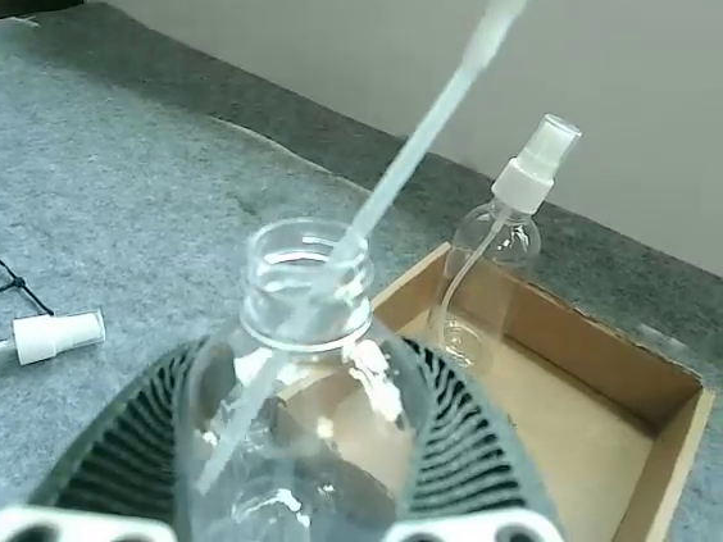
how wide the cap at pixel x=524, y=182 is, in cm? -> Around 1.8 centimeters
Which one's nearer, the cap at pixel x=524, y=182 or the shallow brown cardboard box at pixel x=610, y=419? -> The cap
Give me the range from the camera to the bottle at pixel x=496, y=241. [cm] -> Around 27.9 centimeters
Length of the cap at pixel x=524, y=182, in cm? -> Around 4.3 centimeters
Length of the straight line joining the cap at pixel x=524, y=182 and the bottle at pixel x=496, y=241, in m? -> Around 0.034 meters
